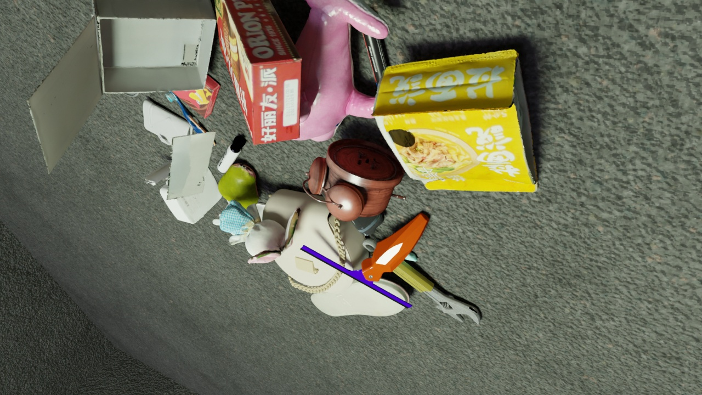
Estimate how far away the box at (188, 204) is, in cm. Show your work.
Edge pixels: (162, 165), (203, 216)
Physical span ~ 14.4 cm
Span in pixels = sqrt((203 - 162)**2 + (216 - 165)**2) = 65 px
Focal length ~ 500 px
Depth = focal length * physical span / span in pixels = 500 * 14.4 / 65 = 110.8 cm
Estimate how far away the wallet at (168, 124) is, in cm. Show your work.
Edge pixels: (142, 104), (192, 133)
Physical span ~ 11.9 cm
Span in pixels = sqrt((192 - 142)**2 + (133 - 104)**2) = 58 px
Depth = focal length * physical span / span in pixels = 500 * 11.9 / 58 = 102.6 cm
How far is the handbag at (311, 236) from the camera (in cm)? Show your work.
Edge pixels: (265, 204), (360, 267)
Physical span ~ 22.5 cm
Span in pixels = sqrt((360 - 265)**2 + (267 - 204)**2) = 114 px
Depth = focal length * physical span / span in pixels = 500 * 22.5 / 114 = 98.7 cm
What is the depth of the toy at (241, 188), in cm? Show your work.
Edge pixels: (244, 163), (244, 208)
Physical span ~ 9.1 cm
Span in pixels = 208 - 163 = 45 px
Depth = focal length * physical span / span in pixels = 500 * 9.1 / 45 = 101.1 cm
